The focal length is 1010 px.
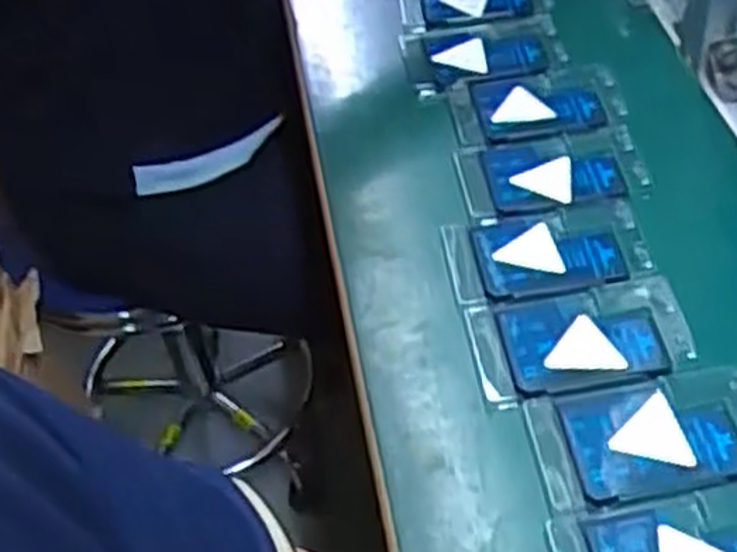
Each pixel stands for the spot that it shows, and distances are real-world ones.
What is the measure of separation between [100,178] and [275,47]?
0.211 metres

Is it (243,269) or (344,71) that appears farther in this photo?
(243,269)

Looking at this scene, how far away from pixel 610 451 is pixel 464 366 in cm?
10.3

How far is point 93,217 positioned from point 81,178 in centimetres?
4.7

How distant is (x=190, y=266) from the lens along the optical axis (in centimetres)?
100.9

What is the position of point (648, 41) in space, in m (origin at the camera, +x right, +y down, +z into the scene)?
(0.229, -0.192, 0.814)

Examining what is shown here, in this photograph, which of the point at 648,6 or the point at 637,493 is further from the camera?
the point at 648,6

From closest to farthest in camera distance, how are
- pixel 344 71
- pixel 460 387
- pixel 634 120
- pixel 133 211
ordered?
pixel 460 387
pixel 634 120
pixel 344 71
pixel 133 211

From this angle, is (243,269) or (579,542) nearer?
(579,542)

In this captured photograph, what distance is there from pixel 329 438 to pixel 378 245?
76.9cm

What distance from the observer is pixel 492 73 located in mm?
808

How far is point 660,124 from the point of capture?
799mm

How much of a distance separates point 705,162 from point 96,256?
61.5 cm

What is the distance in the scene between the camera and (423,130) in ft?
2.578

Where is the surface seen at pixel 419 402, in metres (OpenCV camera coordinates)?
(0.030, 0.074, 0.593)

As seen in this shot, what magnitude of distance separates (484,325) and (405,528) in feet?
0.470

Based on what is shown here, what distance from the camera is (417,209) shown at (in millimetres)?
714

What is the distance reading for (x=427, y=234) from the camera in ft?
2.253

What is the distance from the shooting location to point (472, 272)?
655mm

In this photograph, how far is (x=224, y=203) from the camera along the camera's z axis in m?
0.963

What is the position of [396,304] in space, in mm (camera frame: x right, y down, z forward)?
(18, 19, 645)

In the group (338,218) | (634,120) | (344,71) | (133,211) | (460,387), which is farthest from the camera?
(133,211)

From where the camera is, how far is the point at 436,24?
2.918 feet
